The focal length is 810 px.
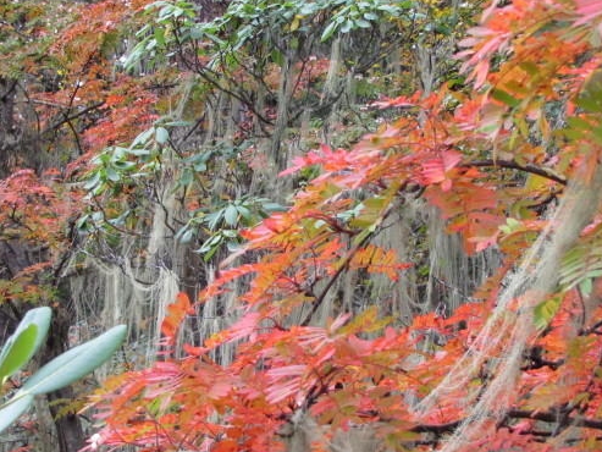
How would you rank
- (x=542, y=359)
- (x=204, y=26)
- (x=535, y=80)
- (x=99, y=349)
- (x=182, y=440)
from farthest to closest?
(x=204, y=26), (x=542, y=359), (x=182, y=440), (x=535, y=80), (x=99, y=349)

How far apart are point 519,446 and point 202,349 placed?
2.21 feet

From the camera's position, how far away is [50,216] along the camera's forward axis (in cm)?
408

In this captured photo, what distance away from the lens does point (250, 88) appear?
3.25 meters

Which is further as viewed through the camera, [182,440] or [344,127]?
[344,127]

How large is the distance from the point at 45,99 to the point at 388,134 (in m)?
3.21

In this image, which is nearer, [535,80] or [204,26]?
[535,80]

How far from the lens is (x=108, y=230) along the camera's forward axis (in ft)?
9.89

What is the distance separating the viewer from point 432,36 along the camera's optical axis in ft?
11.2

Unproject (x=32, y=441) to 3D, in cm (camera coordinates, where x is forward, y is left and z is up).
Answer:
(458, 153, -123)

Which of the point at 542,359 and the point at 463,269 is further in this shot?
the point at 463,269

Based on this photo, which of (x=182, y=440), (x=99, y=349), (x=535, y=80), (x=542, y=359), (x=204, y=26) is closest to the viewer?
(x=99, y=349)

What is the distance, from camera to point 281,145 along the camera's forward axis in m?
2.89

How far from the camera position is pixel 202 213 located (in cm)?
262

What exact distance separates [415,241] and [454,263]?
44 centimetres

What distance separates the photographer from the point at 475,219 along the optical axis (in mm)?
1458

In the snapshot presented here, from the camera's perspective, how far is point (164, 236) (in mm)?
3089

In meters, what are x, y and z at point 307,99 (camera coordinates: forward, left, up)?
(3.03, -0.02, 0.47)

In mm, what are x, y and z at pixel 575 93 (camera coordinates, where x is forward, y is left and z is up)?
(1315, -438, 211)

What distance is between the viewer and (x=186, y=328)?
9.53 ft

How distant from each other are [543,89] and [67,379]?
0.90 m

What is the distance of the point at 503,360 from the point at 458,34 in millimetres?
1871

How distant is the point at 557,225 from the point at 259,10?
1721 millimetres
